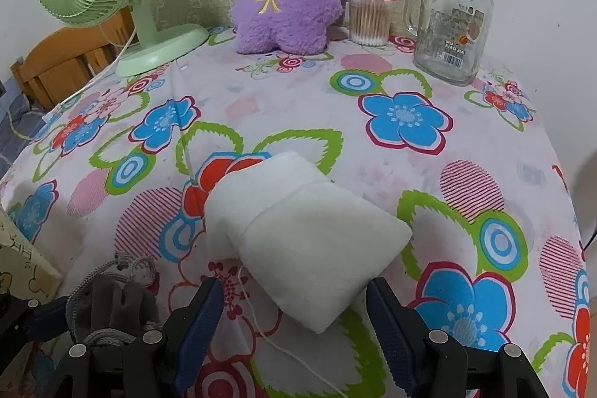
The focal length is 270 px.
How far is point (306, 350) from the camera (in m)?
0.116
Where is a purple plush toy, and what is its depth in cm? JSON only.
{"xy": [285, 7], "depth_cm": 24.4}
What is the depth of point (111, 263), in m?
0.136
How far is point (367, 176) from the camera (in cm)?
17.2
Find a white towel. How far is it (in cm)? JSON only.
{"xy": [312, 242], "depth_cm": 11.6}
